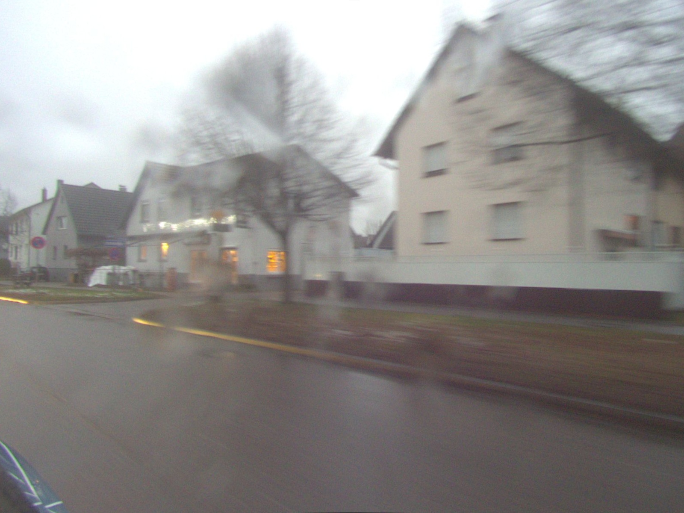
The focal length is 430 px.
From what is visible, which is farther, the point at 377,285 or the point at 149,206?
the point at 149,206

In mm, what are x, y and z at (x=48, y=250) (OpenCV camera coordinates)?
(-28883, -539, 43157)

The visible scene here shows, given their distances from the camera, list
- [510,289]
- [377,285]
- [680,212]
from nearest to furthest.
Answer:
1. [510,289]
2. [377,285]
3. [680,212]

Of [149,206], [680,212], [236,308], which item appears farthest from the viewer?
[149,206]

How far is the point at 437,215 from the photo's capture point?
17.8 meters

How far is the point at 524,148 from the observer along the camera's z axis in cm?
1468

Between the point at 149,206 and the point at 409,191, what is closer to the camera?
the point at 409,191

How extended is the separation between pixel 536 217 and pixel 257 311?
32.4 ft

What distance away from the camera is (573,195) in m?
13.7

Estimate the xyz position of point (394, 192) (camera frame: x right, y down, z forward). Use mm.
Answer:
(2414, -2837, 19256)

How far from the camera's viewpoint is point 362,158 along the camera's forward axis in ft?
44.3

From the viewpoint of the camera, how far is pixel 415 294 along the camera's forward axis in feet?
49.7

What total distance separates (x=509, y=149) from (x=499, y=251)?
13.3 feet

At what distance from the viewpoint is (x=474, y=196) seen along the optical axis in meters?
16.2

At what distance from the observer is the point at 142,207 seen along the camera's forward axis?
107 feet

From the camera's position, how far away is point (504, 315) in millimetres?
8816

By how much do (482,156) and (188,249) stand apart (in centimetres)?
2043

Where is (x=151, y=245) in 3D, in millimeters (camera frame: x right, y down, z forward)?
(-13861, -795, 31638)

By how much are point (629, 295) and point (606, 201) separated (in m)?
5.79

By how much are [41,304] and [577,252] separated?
17.4 m

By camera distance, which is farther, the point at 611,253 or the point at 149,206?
the point at 149,206

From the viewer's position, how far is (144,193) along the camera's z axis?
32.3m

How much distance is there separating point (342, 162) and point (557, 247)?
7151 mm
